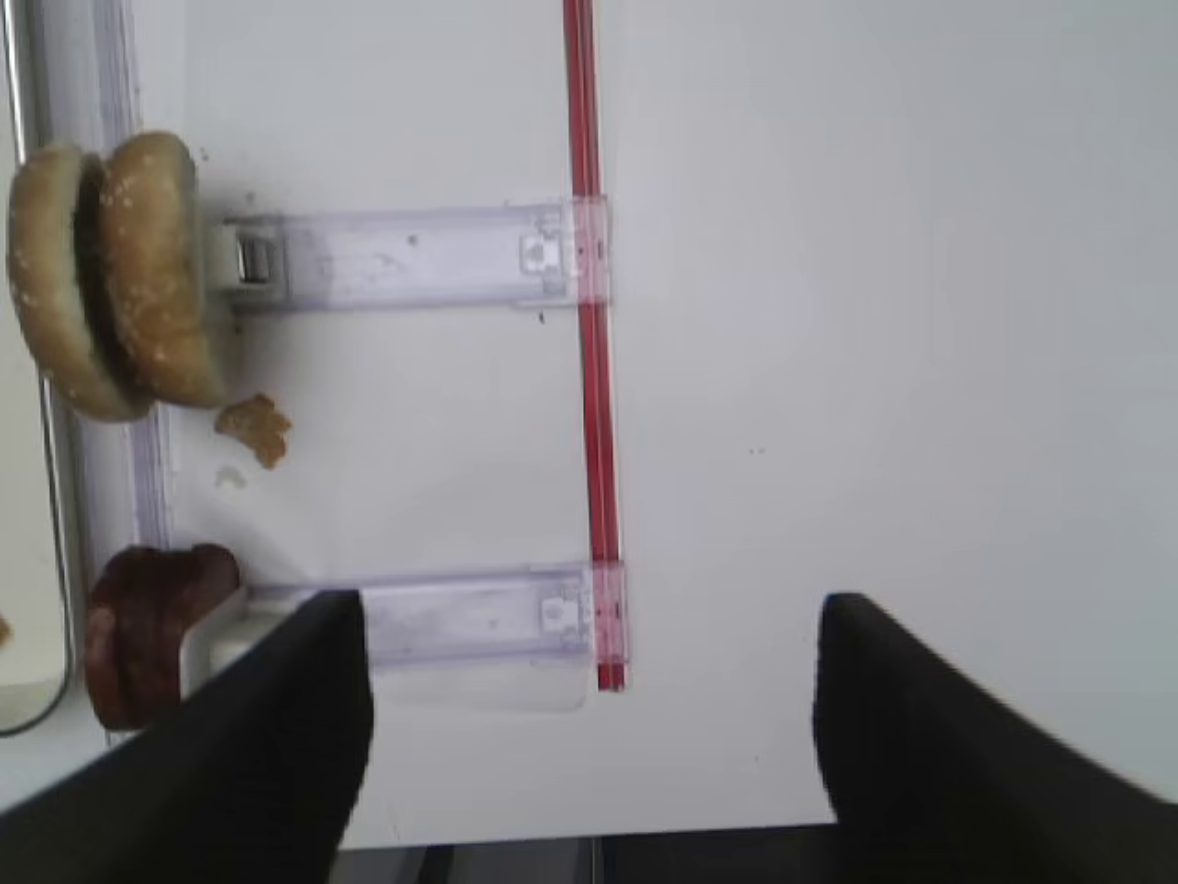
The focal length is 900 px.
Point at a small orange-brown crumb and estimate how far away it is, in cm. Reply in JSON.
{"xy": [251, 422], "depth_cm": 32.6}
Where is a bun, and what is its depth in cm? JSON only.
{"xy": [56, 266], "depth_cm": 23.2}
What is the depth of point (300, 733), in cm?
9.3
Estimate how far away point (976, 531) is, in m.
0.337
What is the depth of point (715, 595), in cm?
33.6
